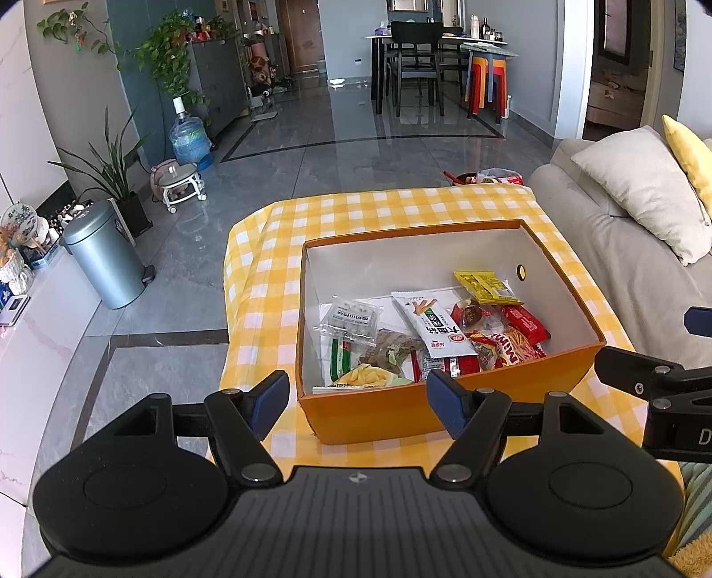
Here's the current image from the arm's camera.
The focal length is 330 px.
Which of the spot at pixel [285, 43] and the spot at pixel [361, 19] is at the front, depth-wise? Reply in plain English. Closer: the spot at pixel [361, 19]
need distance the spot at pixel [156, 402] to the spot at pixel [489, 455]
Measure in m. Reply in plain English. Approximately 0.09 m.
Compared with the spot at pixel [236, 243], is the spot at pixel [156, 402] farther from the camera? No
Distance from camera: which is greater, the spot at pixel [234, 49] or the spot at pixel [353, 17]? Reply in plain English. The spot at pixel [353, 17] is the more distant one.
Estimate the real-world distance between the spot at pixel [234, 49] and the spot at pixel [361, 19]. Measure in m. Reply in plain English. Around 1.88 m, point to point.
